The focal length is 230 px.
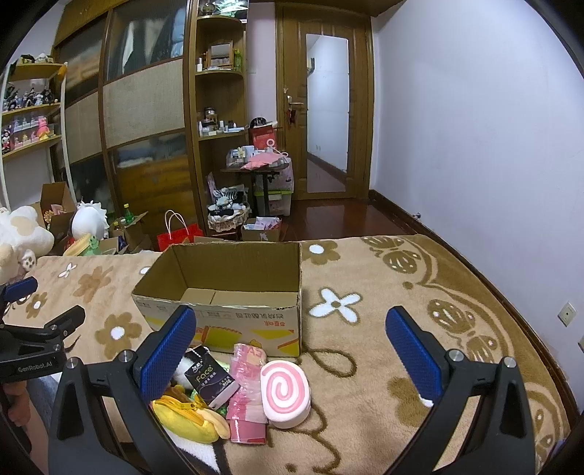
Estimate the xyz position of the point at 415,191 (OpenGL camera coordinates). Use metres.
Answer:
(0.962, 0.400, -1.535)

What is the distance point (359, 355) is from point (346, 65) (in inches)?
88.82

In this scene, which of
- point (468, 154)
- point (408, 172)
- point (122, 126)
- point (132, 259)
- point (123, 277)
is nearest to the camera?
point (123, 277)

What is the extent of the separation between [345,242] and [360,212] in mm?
1542

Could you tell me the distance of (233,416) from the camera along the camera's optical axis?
0.633 feet

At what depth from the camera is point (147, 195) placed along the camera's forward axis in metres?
1.381

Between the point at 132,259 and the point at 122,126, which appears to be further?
the point at 122,126

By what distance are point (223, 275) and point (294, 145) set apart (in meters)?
1.743

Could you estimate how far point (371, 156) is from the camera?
6.650ft

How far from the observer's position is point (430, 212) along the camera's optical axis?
4.570 feet

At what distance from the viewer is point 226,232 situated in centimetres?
137.5

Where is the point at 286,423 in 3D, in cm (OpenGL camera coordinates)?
(-0.5, -19.7, -18.8)

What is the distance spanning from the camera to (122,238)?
973 mm

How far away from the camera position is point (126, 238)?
102.3cm

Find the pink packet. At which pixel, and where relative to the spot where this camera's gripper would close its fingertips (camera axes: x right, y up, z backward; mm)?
(244,394), offset (-56, -141, -88)

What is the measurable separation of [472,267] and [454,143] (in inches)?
30.17

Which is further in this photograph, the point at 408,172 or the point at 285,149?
the point at 285,149

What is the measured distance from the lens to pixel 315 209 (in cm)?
201.9
